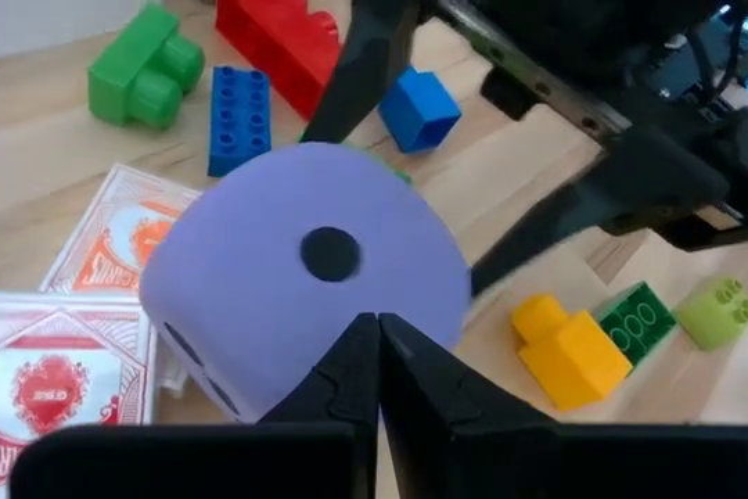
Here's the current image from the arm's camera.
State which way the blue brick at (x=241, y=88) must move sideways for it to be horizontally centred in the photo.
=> right
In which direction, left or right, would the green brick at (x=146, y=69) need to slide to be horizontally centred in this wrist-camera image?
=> right
